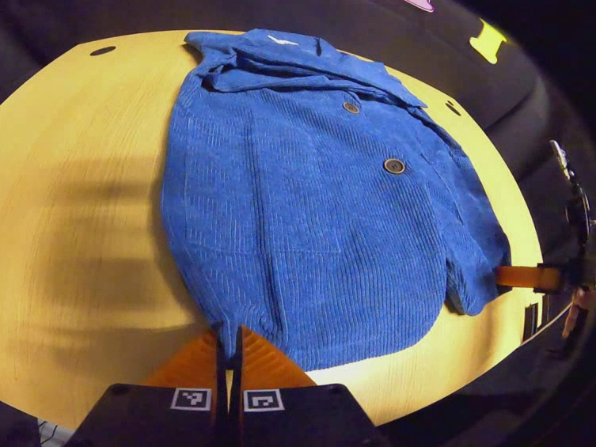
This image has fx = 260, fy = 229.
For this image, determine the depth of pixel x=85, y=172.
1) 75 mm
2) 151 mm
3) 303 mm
2)
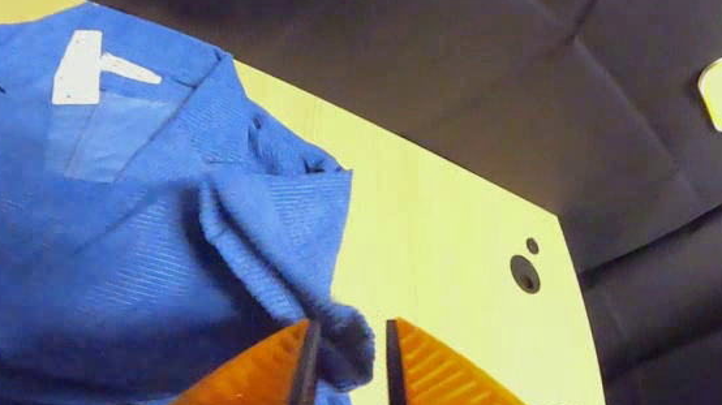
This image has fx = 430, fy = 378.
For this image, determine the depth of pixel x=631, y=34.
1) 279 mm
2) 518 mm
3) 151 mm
1)
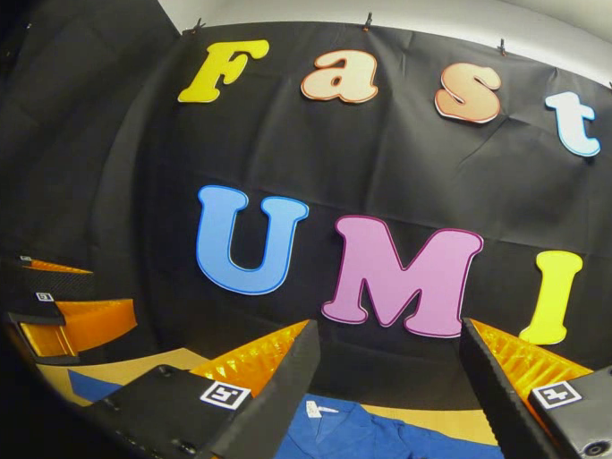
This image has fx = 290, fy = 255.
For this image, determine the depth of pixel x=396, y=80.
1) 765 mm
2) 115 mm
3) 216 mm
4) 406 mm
1)
